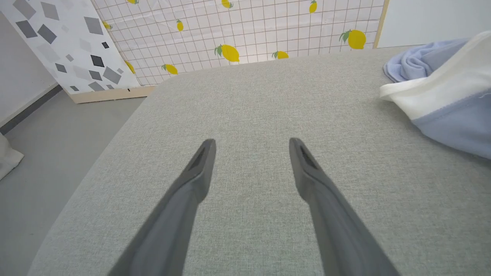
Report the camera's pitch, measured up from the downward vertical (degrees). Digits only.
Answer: 41
